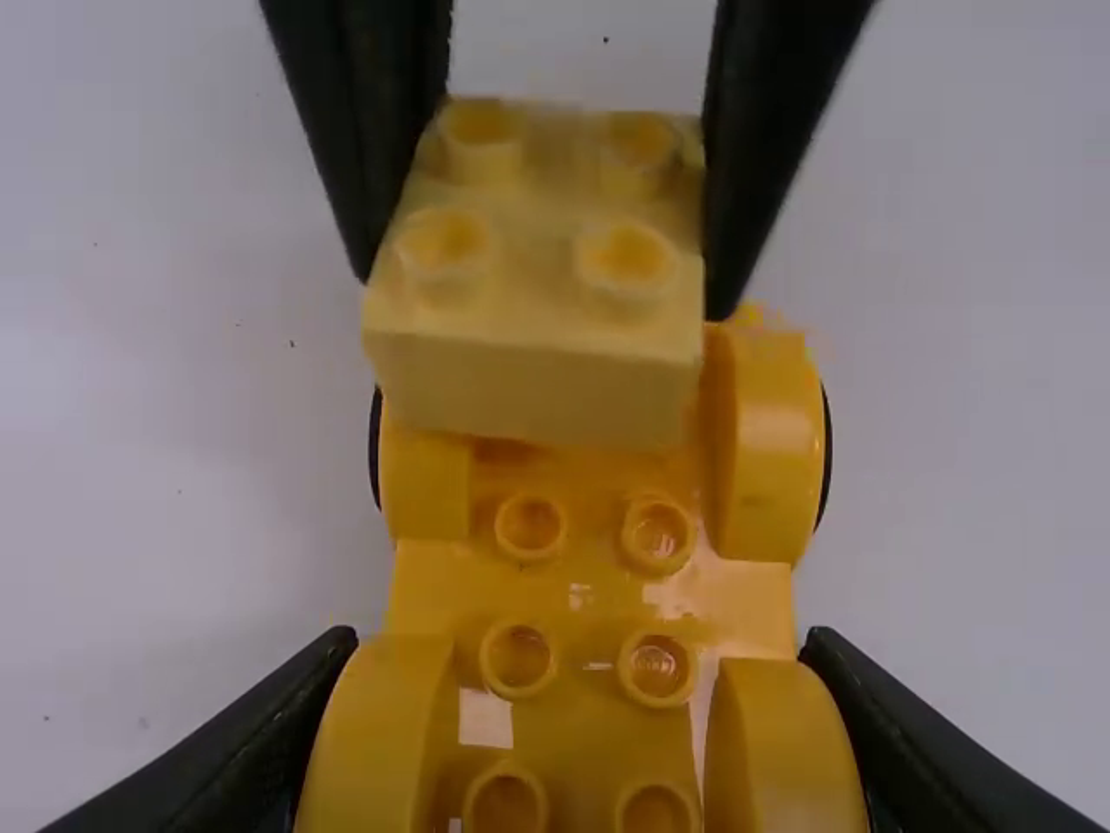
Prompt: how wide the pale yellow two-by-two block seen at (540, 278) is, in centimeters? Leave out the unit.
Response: 3.2

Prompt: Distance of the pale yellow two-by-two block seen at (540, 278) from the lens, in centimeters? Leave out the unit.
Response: 6.7

